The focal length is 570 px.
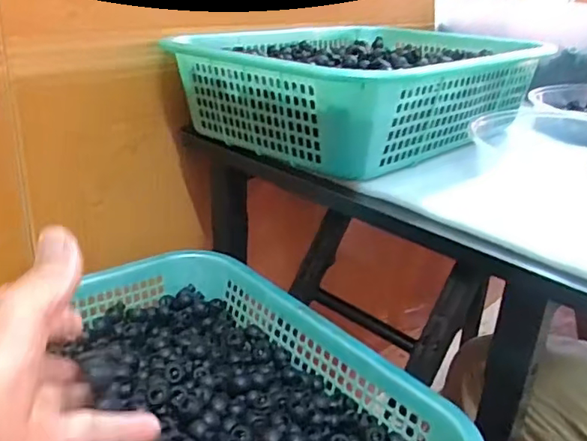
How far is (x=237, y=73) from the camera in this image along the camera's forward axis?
52.1cm

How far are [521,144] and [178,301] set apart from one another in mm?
411

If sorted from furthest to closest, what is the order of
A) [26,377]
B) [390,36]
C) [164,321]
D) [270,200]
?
[270,200] → [390,36] → [164,321] → [26,377]

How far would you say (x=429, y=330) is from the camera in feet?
1.806

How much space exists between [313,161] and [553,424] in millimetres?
405

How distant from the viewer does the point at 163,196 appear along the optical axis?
67.3 centimetres

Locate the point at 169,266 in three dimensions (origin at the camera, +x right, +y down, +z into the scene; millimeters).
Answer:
(-132, 49, 608)

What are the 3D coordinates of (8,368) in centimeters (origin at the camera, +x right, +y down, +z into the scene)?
(-9.7, 5.1, 19.5)

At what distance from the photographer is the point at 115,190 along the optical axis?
0.630 metres

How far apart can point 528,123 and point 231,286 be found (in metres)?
0.400

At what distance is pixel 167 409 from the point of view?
1.353 feet

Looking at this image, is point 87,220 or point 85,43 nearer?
point 85,43

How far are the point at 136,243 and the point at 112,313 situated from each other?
129 mm

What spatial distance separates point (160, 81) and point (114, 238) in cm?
18.4

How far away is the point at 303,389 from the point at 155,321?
17.0 centimetres

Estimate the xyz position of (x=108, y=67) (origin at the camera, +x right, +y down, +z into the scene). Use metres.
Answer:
(-0.183, -0.152, 0.566)

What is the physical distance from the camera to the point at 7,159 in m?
0.528

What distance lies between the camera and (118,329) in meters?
0.540

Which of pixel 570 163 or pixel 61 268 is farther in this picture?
pixel 570 163

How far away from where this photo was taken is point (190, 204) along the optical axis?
694mm

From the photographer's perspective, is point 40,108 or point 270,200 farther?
point 270,200

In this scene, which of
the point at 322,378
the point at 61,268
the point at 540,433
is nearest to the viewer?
the point at 61,268

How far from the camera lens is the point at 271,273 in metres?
0.965
